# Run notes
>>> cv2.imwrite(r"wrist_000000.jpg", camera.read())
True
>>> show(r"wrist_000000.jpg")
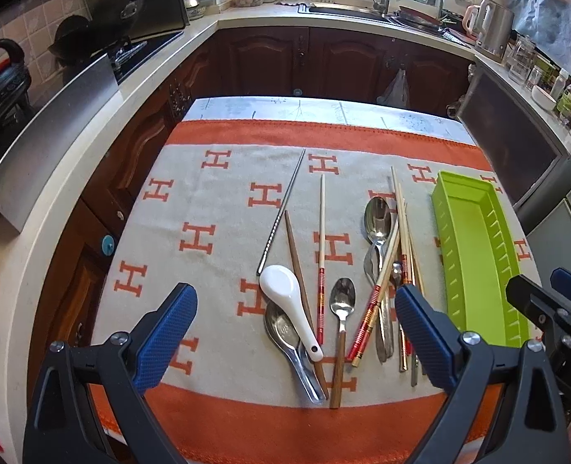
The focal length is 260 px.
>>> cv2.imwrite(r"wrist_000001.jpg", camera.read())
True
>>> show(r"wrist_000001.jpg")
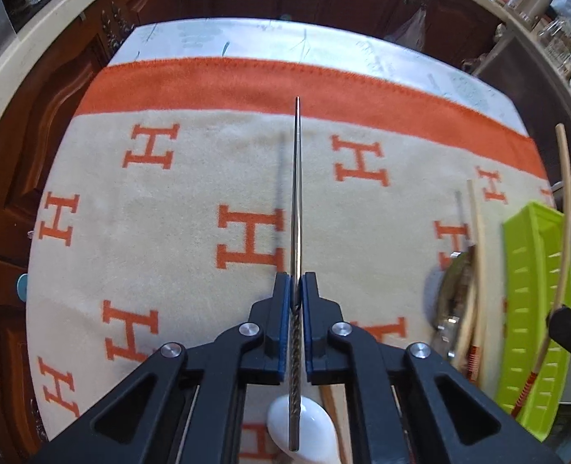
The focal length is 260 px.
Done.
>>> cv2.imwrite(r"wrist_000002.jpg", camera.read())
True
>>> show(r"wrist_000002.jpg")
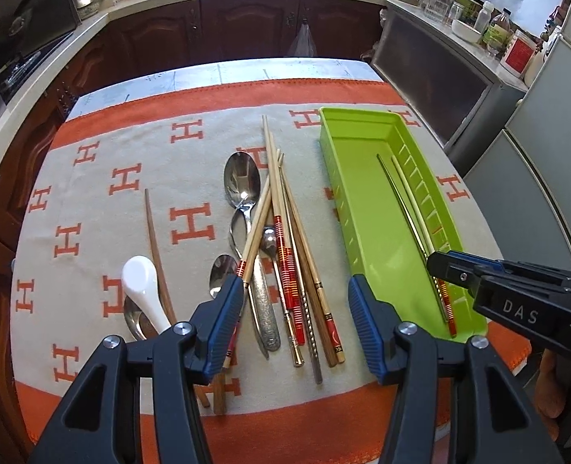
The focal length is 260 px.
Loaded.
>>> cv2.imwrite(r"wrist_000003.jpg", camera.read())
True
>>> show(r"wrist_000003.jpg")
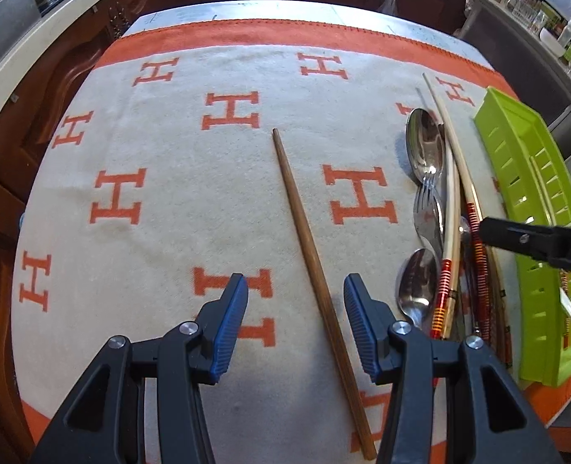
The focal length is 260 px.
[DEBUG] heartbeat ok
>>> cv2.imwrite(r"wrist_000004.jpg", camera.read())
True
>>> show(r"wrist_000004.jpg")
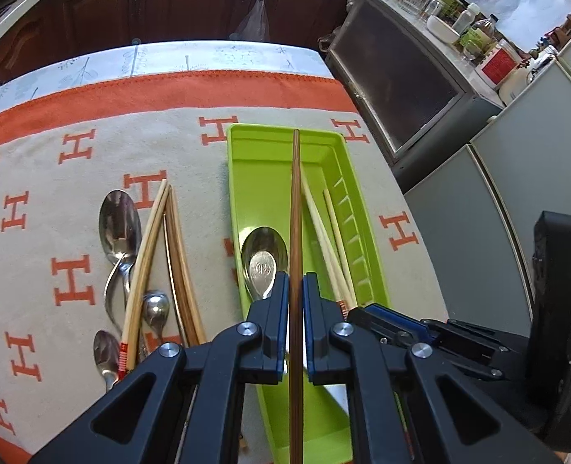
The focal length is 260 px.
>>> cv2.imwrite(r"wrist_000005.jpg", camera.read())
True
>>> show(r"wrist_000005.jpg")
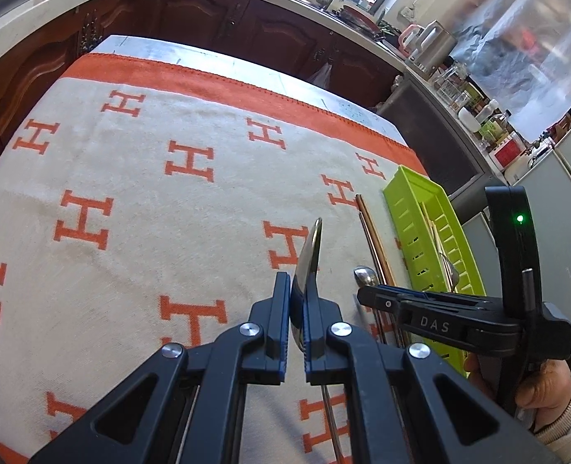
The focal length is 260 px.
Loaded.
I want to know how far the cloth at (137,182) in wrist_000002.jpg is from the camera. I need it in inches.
10.8

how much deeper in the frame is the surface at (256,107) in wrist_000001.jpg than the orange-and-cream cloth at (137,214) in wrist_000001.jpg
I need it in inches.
1.4

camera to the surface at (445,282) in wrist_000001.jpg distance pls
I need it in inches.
6.1

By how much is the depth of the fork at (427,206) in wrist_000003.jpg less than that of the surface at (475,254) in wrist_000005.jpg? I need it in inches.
18.6

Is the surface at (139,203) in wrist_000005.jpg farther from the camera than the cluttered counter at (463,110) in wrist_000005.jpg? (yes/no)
no

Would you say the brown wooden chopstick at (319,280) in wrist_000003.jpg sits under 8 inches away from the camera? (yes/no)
yes

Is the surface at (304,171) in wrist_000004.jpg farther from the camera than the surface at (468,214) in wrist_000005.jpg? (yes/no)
no

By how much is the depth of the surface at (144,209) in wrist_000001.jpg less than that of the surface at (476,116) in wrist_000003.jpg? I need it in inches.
1.7

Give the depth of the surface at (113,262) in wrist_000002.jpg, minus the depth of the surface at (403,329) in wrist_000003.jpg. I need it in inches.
6.0

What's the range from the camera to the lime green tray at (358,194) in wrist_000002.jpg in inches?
11.3

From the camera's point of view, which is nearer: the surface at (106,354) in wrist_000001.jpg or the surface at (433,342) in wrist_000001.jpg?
surface at (106,354) in wrist_000001.jpg

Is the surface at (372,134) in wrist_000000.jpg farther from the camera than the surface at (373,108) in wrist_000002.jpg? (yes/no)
yes

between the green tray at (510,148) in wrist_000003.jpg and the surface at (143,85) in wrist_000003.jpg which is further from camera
surface at (143,85) in wrist_000003.jpg

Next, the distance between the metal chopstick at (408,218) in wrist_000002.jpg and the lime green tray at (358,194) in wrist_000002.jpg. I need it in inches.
2.6

